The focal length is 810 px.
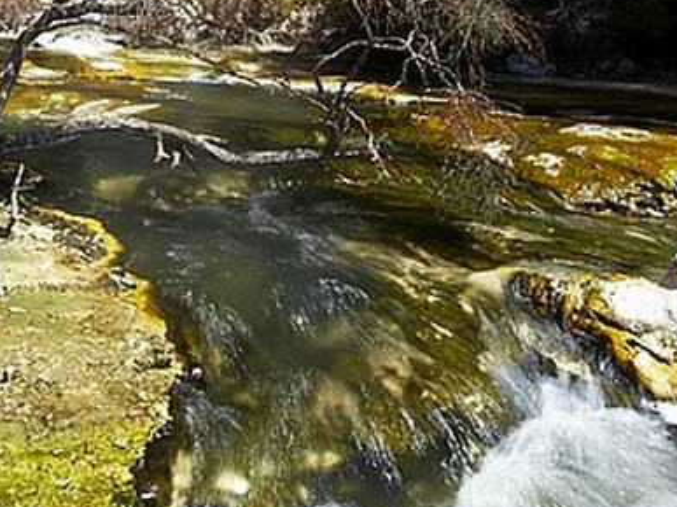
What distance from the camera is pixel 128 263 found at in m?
8.13

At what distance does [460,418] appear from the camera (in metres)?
6.08

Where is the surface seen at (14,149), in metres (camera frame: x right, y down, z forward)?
(-4.67, -1.50, 11.19)

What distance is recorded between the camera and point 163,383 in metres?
5.90

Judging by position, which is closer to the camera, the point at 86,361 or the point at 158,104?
the point at 86,361

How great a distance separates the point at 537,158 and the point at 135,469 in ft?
26.0

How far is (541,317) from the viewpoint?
23.5ft

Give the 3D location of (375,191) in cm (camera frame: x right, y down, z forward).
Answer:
(46, -84, 1062)

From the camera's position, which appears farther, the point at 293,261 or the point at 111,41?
the point at 111,41

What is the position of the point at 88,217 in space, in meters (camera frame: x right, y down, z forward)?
(-2.97, -0.44, 9.35)

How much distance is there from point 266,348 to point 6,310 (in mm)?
2212

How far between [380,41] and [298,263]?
9.12 feet

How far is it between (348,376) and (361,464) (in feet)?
2.92

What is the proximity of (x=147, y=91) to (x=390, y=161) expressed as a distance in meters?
7.19

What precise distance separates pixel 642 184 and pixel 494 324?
4441 millimetres

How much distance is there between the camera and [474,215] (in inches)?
388

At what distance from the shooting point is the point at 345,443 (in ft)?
18.7

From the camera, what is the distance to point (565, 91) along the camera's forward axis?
708 inches

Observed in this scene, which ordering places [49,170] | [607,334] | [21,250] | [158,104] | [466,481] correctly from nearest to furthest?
1. [466,481]
2. [607,334]
3. [21,250]
4. [49,170]
5. [158,104]

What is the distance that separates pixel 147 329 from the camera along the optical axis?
261 inches

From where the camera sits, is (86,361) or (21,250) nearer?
(86,361)

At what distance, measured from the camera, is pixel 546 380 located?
21.6 ft

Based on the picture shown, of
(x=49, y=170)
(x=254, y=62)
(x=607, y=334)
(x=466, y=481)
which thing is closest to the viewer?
(x=466, y=481)
